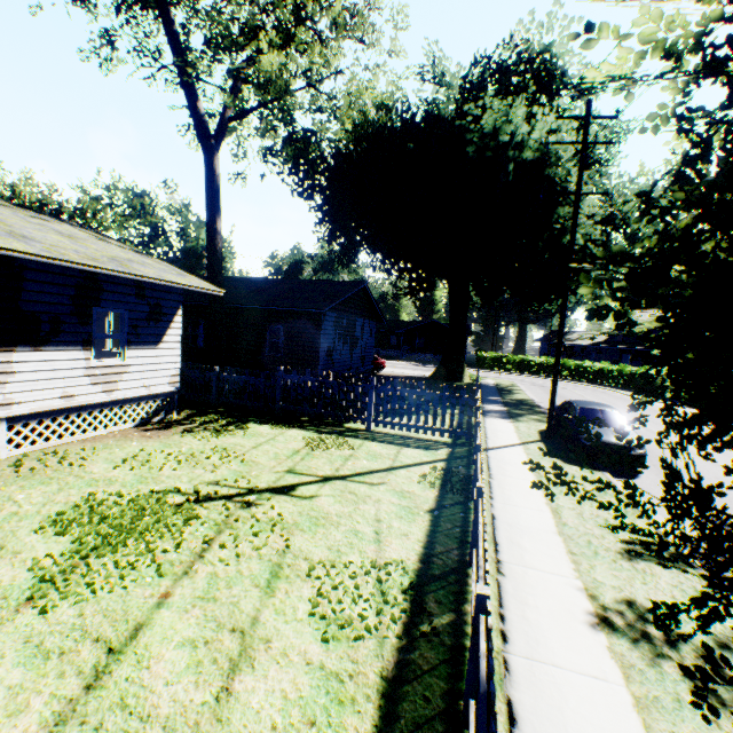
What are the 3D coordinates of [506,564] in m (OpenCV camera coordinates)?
(2.17, 3.05, 5.66)

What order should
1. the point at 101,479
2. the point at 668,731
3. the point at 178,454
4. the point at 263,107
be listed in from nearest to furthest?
the point at 668,731, the point at 101,479, the point at 178,454, the point at 263,107

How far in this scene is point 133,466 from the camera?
8.37 meters

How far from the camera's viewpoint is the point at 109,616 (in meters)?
4.21

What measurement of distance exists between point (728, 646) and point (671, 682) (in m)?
1.25

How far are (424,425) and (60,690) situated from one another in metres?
10.7

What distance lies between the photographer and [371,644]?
412 centimetres

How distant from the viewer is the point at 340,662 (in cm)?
386

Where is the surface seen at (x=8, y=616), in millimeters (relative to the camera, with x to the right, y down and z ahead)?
(-4005, 2801, 4102)

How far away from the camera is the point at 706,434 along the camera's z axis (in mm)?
3418

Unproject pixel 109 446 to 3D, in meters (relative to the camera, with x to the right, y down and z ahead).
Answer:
(-6.78, 2.10, 9.66)

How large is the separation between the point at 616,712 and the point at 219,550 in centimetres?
510

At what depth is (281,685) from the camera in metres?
3.56

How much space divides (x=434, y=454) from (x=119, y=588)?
8322mm

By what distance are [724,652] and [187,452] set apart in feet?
34.1

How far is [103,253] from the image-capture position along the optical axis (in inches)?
403

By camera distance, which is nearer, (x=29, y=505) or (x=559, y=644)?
(x=559, y=644)

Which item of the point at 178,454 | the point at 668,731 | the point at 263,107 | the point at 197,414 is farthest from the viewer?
the point at 263,107

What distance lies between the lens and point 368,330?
2650 centimetres

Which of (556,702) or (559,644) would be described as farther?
(559,644)

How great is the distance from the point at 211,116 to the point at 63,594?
31879 millimetres

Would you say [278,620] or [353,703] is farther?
[278,620]

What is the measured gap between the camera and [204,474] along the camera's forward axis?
833 centimetres
